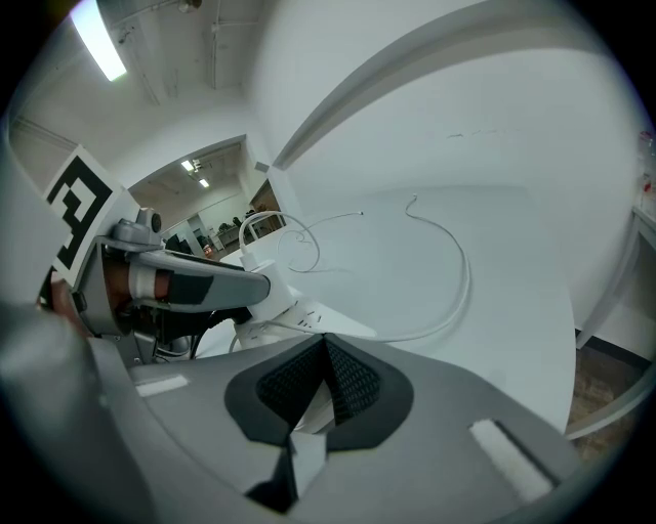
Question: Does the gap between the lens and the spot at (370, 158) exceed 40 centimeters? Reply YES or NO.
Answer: YES.

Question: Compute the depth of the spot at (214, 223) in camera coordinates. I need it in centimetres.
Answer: Maybe 470.9 centimeters.

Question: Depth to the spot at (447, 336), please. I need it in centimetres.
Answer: 10.6 centimeters from the camera.

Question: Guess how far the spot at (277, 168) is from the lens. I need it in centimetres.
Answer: The spot at (277, 168) sits about 215.1 centimeters away.

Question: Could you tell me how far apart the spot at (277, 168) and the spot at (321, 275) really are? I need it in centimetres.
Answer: They're about 252.7 centimeters apart.

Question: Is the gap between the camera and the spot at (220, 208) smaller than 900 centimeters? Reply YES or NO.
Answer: YES.

